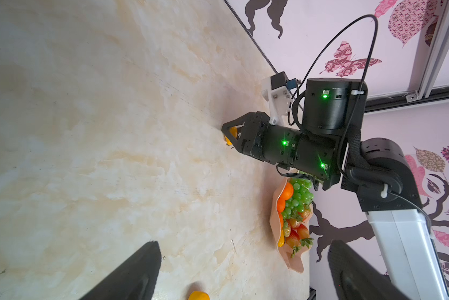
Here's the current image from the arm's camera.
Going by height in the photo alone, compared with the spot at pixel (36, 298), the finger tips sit higher.
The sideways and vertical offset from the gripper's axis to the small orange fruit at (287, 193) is 11.4 centimetres to the right and 20.3 centimetres down.
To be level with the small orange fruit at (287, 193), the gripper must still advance 29.3 centimetres.
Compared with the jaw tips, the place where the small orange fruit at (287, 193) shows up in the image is higher.
